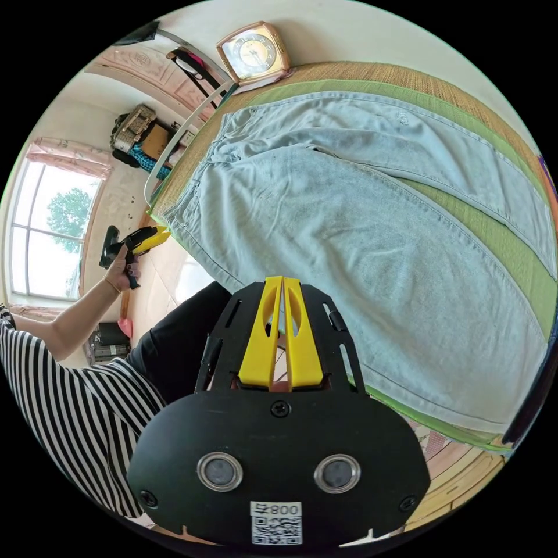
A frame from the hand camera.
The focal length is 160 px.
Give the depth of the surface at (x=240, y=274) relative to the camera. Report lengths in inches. Looks like 8.3 in.
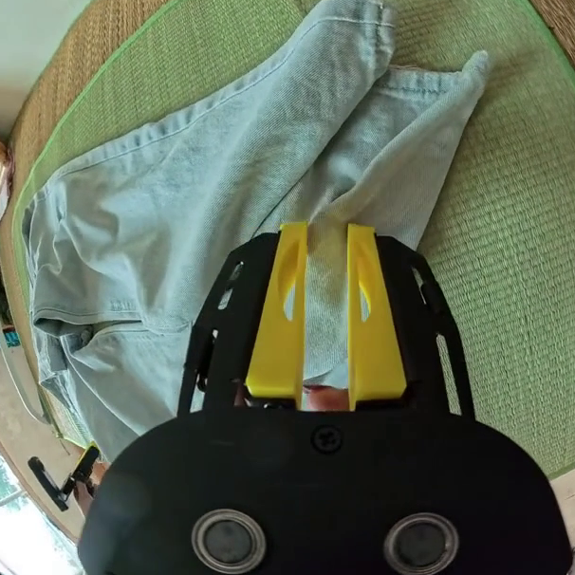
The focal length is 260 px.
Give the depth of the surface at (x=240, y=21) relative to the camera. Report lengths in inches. Looks like 5.6 in.
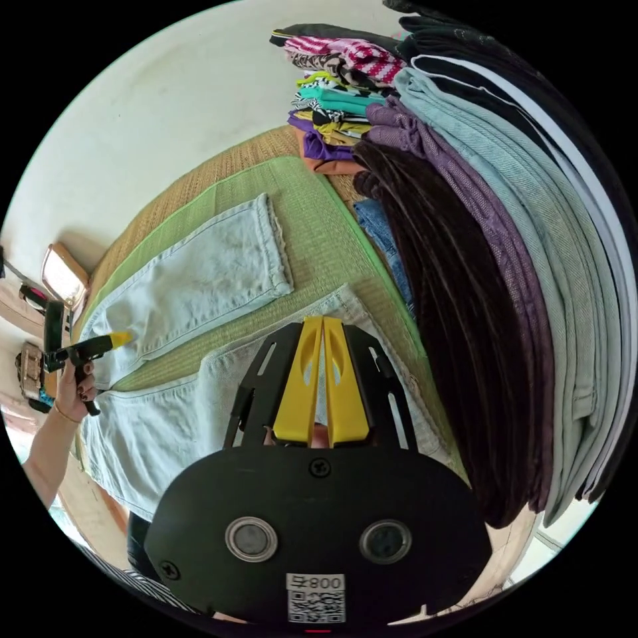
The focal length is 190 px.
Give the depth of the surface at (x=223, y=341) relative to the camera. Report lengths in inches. Looks like 6.8 in.
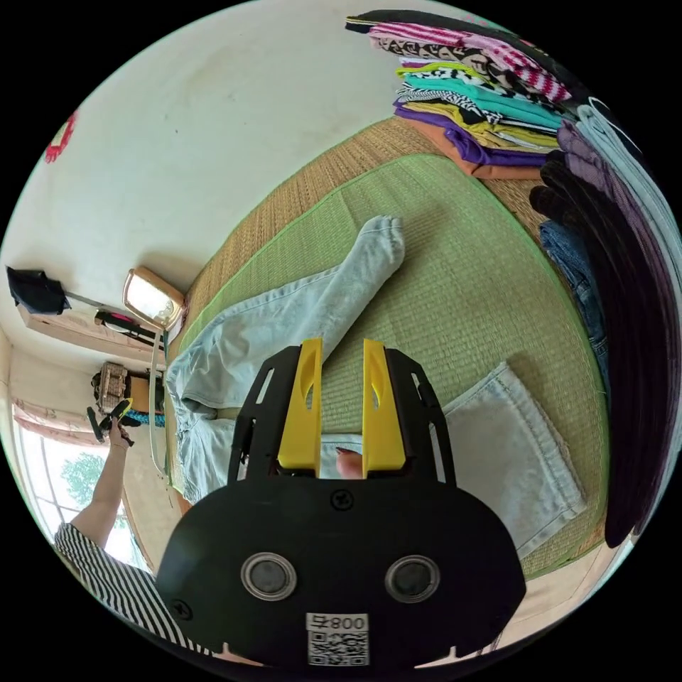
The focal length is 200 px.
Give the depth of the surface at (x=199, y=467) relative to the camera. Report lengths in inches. Looks like 13.9 in.
